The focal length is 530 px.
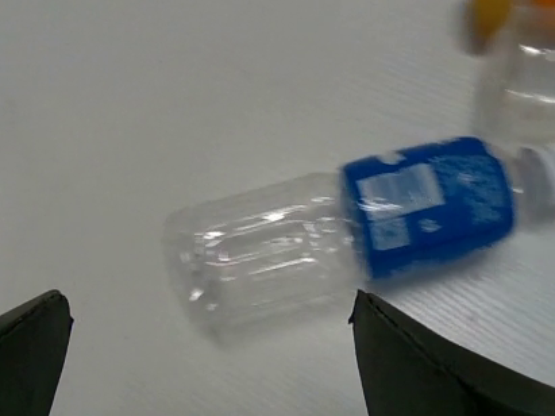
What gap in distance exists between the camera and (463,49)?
0.332m

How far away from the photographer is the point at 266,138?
33.7cm

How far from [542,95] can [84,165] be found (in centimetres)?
27.4

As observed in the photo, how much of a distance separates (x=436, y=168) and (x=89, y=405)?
237 millimetres

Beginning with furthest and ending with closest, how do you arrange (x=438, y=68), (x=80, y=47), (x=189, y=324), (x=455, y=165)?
1. (x=80, y=47)
2. (x=438, y=68)
3. (x=189, y=324)
4. (x=455, y=165)

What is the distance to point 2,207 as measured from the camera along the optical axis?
0.356m

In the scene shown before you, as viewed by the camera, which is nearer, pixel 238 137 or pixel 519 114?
pixel 519 114

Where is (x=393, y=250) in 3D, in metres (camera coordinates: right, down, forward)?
(0.053, 0.020, 0.248)

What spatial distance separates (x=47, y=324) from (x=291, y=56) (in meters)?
0.266

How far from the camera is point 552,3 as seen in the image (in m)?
0.284

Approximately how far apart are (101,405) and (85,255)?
95 mm

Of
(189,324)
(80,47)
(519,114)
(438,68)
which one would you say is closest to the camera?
(519,114)

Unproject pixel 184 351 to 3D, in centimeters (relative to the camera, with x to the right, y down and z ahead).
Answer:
(-5.5, 8.5, 30.4)

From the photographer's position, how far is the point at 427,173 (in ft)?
0.819

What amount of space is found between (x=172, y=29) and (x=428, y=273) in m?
0.239

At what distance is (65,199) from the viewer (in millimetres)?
349

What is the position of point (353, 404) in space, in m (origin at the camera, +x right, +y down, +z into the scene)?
(0.040, 0.105, 0.280)

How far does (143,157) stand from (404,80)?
171 mm

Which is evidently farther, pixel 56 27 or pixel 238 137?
pixel 56 27

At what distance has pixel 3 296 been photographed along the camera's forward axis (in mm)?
335

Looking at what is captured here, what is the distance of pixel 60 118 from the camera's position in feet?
1.212

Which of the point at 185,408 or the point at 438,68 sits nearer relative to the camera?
the point at 185,408

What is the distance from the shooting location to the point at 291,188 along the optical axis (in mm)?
324
